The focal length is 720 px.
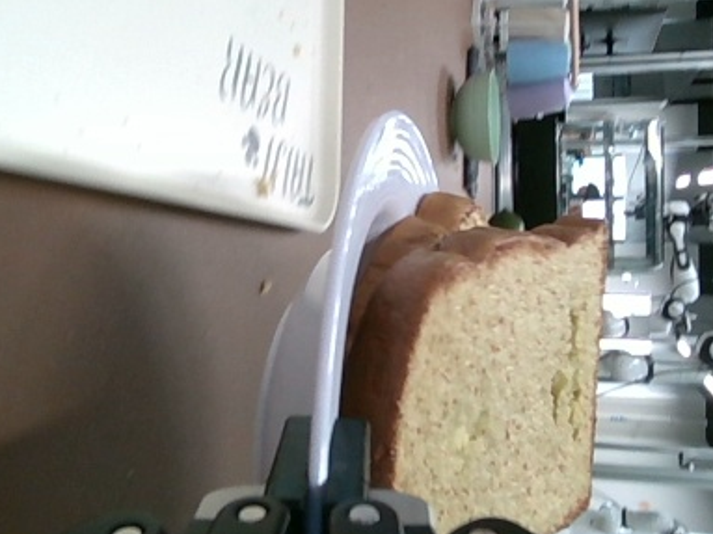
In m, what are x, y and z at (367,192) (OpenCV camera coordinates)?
(0.003, -0.020, 0.191)

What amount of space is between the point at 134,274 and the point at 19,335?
0.195 ft

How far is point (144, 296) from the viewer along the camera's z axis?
0.27m

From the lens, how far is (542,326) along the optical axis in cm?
22.3

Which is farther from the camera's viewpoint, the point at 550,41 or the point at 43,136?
the point at 550,41

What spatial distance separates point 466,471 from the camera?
0.651ft

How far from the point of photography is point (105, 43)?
0.24 meters

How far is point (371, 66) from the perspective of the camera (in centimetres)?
58.8

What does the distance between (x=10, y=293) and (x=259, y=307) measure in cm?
17.6

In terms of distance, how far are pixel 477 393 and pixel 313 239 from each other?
27.1 cm

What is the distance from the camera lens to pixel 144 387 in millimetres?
273

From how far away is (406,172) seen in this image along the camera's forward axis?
0.23 m

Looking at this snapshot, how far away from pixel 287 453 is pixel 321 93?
1.129 feet

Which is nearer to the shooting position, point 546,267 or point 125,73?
point 546,267

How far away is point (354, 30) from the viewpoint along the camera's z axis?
1.767ft

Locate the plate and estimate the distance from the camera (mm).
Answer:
(375, 160), 201 mm

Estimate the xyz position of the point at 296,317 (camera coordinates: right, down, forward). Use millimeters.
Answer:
(-15, 13, 190)

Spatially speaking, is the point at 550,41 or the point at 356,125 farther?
the point at 550,41
